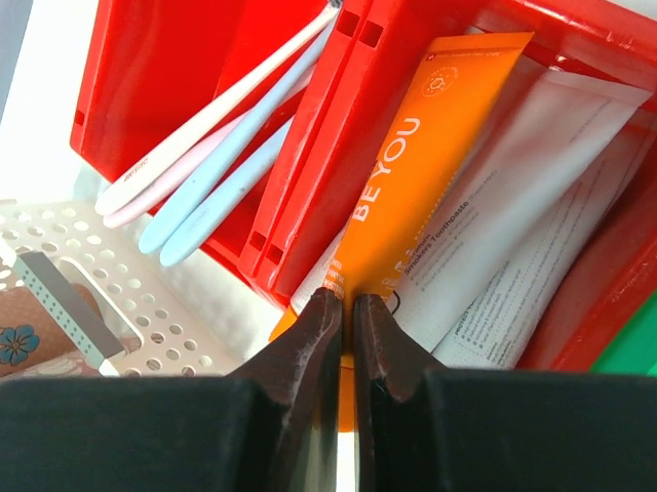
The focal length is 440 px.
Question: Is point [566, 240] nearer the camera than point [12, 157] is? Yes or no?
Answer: Yes.

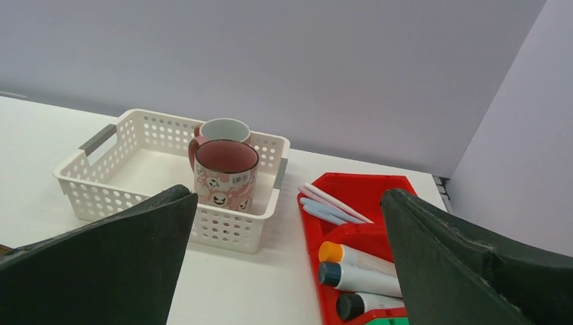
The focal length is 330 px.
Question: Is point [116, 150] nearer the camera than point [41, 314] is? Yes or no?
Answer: No.

